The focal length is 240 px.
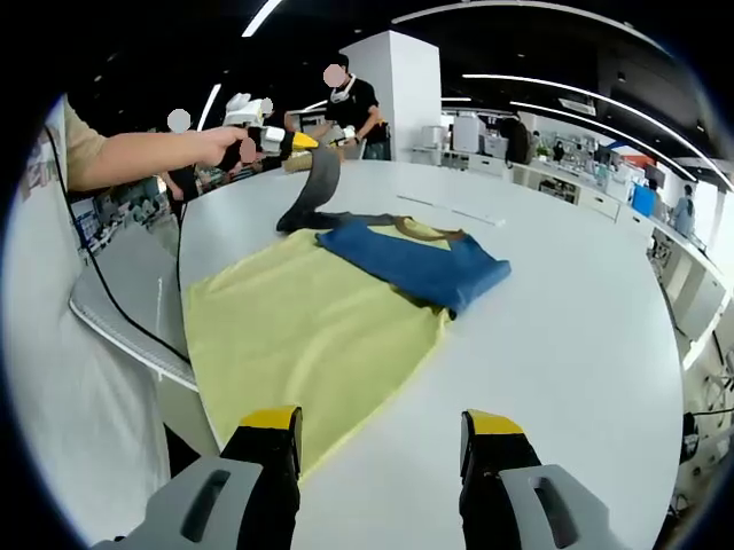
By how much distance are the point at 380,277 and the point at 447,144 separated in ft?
9.459

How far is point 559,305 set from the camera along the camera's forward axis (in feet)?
0.825

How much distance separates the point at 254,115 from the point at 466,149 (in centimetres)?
250.0

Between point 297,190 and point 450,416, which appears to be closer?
point 450,416

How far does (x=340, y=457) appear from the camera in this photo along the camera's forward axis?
5.39 inches

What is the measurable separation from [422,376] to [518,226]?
0.443 metres

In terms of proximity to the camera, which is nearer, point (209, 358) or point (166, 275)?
point (209, 358)

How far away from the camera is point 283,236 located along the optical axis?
1.510 ft

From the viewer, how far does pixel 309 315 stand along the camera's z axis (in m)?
0.263

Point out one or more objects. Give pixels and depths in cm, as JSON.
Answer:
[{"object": "garment", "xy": [415, 264], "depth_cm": 32.9}, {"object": "yellow template", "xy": [304, 344], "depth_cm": 22.7}, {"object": "white table", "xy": [574, 344], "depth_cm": 19.7}]

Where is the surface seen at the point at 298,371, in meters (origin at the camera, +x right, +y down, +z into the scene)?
(-0.068, 0.070, 0.201)

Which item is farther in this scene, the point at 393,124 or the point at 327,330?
the point at 393,124

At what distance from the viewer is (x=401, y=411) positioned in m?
0.166

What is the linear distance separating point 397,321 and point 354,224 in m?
0.259

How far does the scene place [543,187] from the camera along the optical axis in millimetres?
3413

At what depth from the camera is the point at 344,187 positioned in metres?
0.767

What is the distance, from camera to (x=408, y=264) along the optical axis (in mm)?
330

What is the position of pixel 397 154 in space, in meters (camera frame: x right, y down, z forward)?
(0.286, -1.807, 2.754)
